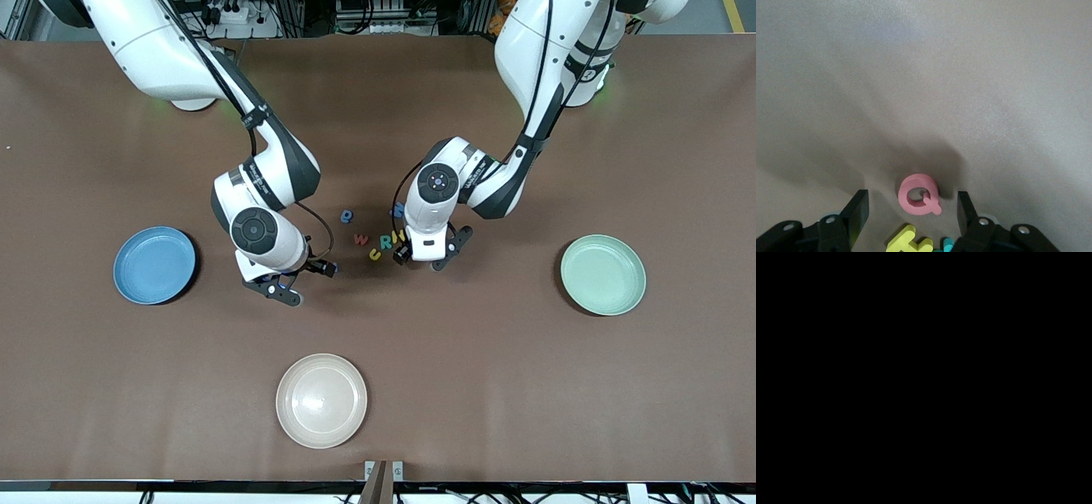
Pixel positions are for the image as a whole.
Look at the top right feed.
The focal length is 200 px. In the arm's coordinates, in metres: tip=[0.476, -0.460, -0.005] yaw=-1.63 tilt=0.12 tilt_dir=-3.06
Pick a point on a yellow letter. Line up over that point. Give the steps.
Yellow letter: at (909, 242)
Going straight down, the gripper lands at: (912, 205)
Error right in the image ≈ -0.004 m
Error up in the image ≈ -0.033 m
Image right, in the arm's axes = (cos(yaw), sin(yaw)) = (cos(-1.63), sin(-1.63)) = (-0.059, -0.998)
Image up, in the arm's axes = (-sin(yaw), cos(yaw)) = (0.998, -0.059)
Move = error right × image right + error up × image up = -0.004 × (-0.059, -0.998) + (-0.033) × (0.998, -0.059) = (-0.033, 0.006) m
New position = tip + move = (0.476, -0.460) + (-0.033, 0.006) = (0.443, -0.454) m
Distance to move = √((-0.033)² + 0.006²) = 0.034 m
Lined up before the move (within 0.02 m)? 0.034 ≥ 0.02, so no
